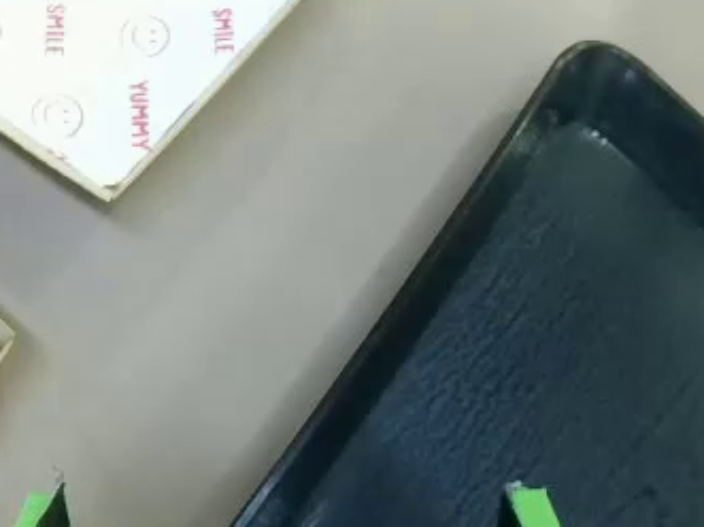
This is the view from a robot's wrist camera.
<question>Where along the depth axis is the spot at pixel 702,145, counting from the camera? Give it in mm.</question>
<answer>It's about 286 mm away.</answer>
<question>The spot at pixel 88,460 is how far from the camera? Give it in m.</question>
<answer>0.229 m, roughly.</answer>
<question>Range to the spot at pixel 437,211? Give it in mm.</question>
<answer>That's 273 mm.</answer>
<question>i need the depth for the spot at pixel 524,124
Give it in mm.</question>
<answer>261 mm or so.</answer>
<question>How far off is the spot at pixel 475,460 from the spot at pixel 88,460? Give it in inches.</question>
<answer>Just about 5.1 in.</answer>
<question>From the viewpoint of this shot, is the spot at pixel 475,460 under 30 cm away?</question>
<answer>yep</answer>
